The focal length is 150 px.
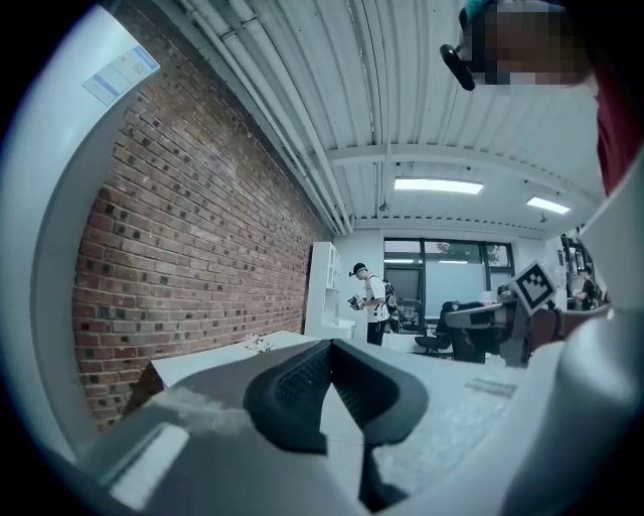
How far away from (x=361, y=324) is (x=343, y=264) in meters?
1.263

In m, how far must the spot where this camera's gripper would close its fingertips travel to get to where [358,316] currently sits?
3.004

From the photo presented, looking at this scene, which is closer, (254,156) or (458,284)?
(254,156)

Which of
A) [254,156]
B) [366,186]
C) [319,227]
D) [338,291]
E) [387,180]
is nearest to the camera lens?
[254,156]

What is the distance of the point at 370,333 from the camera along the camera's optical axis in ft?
6.372

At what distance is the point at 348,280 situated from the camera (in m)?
3.073

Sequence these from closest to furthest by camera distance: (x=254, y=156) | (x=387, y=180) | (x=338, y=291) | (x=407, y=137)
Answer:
1. (x=254, y=156)
2. (x=407, y=137)
3. (x=387, y=180)
4. (x=338, y=291)

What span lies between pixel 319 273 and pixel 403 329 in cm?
233.7

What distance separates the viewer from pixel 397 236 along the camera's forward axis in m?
3.180

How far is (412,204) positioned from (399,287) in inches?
67.56

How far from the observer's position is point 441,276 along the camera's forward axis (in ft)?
9.045

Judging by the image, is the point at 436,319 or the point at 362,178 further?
the point at 436,319

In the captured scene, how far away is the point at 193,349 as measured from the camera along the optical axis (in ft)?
2.082

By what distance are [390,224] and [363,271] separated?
1.461 m

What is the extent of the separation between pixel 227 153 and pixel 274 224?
0.717m

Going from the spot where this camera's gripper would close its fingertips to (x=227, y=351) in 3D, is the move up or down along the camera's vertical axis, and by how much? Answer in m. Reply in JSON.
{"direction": "down", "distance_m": 0.519}

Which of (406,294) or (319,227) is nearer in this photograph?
(319,227)

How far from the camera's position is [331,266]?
218.2 centimetres

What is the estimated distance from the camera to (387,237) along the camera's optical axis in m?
3.293

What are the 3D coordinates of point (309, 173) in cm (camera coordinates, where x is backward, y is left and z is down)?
(-167.8, 17.8, -105.7)

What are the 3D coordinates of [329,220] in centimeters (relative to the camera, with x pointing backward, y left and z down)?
(-272.1, -9.8, -75.7)

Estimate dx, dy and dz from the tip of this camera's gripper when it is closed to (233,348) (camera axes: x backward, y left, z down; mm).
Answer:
(-750, 619, 534)

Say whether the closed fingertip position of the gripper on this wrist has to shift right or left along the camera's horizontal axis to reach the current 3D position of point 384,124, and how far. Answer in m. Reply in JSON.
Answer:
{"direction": "right", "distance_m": 0.582}

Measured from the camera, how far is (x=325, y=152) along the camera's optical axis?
1635 mm

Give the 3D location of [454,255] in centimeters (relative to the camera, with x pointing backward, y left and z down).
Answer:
(-274.1, -285.4, -13.4)

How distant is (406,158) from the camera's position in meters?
1.361

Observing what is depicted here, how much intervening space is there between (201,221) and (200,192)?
0.166 metres
